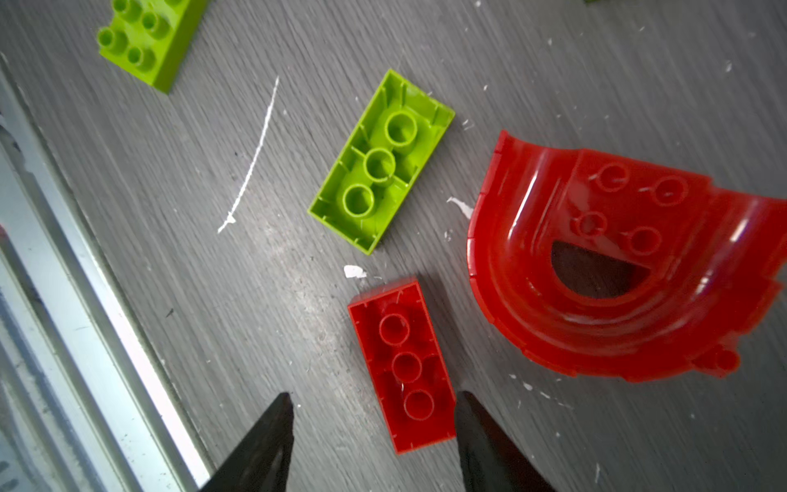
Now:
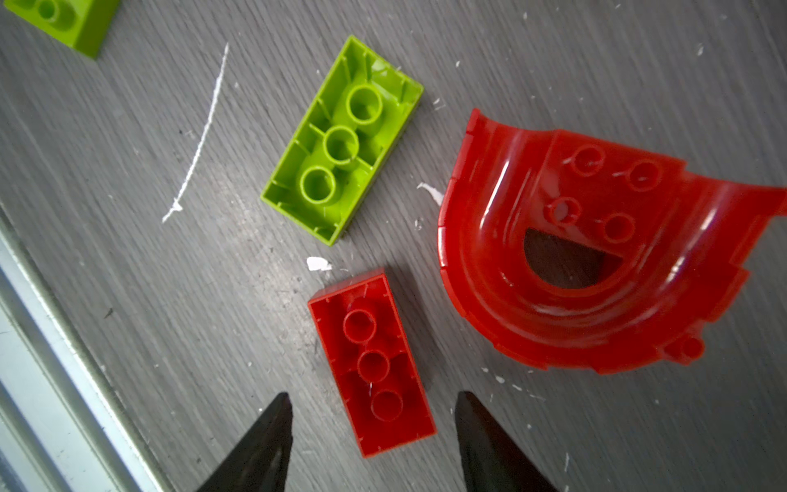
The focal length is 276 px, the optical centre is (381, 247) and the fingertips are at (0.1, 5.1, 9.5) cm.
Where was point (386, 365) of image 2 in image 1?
[419, 366]
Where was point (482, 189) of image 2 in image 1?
[510, 203]
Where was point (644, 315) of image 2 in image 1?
[673, 326]
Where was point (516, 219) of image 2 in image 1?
[543, 231]
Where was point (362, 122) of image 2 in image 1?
[398, 144]
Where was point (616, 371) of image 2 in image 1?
[645, 380]
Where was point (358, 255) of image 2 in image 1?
[391, 264]
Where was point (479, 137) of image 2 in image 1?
[507, 155]
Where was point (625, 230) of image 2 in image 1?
[651, 243]
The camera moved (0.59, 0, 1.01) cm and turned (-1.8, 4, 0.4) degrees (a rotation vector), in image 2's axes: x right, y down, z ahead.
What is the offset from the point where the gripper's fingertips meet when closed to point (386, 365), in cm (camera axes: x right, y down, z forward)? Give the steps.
In image 1: (419, 366)
Lens distortion: small
Without the rotation = (419, 366) rotated by (1.8, -4, -0.4) degrees = (400, 355)
Disparity in x = 400 - 386 = 14 px
Pixels from centre = 400 - 381 = 19 px
Depth = (focal length · move right - pixels from centre · move ahead) / disparity = (276 · 0.59 - 19 · 1.01) / 14 = (162.84 - 19.19) / 14 = 143.65 / 14 = 10.3 cm
Right of the camera ≈ 0.2 cm
Down from the camera ≈ 4.1 cm
Offset = (right, down, depth) - fingertips = (0.2, 4.1, 10.3) - (0.1, 5.1, 9.5) = (0.1, -1.0, 0.8) cm
Between the fingers? maybe
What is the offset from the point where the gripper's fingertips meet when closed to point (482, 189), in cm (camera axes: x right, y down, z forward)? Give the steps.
In image 1: (510, 203)
Lens distortion: small
Without the rotation = (510, 203) rotated by (1.8, -4, -0.4) degrees = (488, 195)
Disparity in x = 488 - 482 = 6 px, too small to triangulate
Depth ≈ 10.3 cm
Right of the camera ≈ 3.8 cm
Down from the camera ≈ -2.0 cm
Offset = (right, down, depth) - fingertips = (3.8, -2.0, 10.3) - (0.1, 5.1, 9.5) = (3.7, -7.1, 0.8) cm
Between the fingers? no
